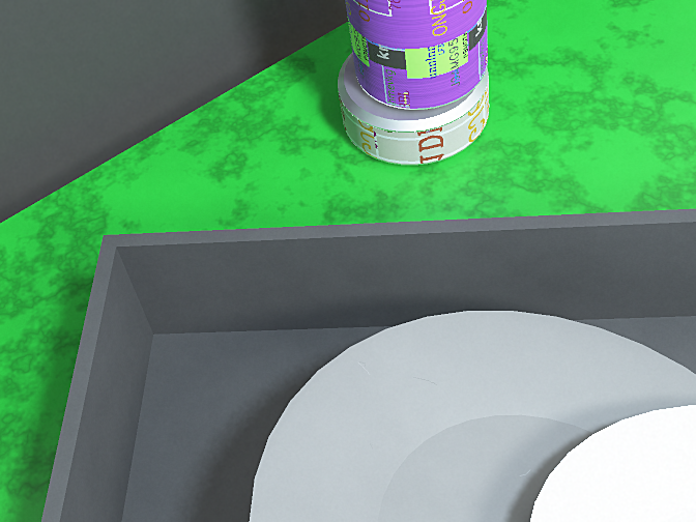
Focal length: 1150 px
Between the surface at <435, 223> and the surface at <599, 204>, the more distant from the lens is the surface at <599, 204>.
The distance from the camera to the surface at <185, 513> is 52.7 cm.
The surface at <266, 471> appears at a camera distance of 43.9 cm.
